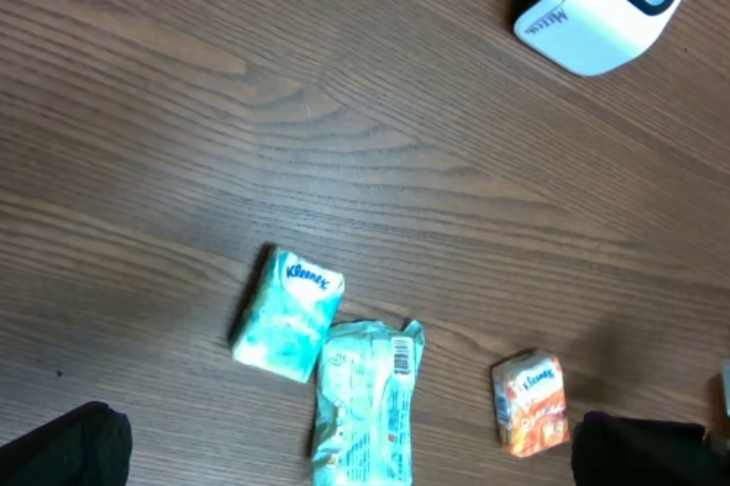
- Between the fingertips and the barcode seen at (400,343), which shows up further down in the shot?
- The fingertips are further down in the shot.
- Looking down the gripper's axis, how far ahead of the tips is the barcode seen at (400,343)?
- Looks like 7.9 in.
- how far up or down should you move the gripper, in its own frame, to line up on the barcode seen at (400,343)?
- Move 4.9 in down.
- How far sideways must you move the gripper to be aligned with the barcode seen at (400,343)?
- My estimate is 1.5 in to the right.
